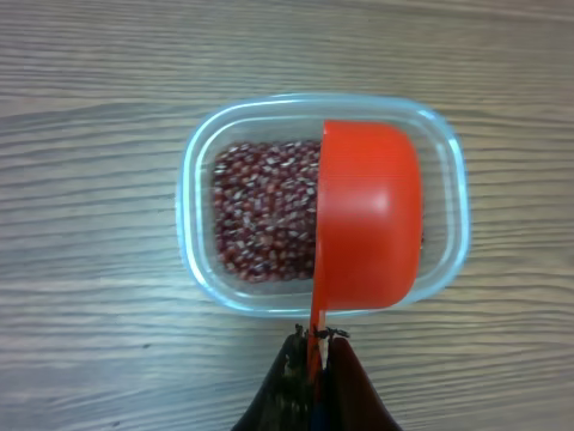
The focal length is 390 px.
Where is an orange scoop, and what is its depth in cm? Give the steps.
Location: (371, 195)
Endpoints: (317, 227), (419, 233)
Apparent size = √((419 - 317)² + (233 - 227)²) = 102 px
Physical size ≈ 2.8 cm
Depth = focal length · physical size / apparent size = 390 · 2.8 / 102 = 10.7 cm
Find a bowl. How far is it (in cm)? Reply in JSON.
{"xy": [286, 117], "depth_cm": 21.8}
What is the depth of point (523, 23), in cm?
32.6
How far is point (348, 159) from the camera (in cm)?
10.4
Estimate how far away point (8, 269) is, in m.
0.244
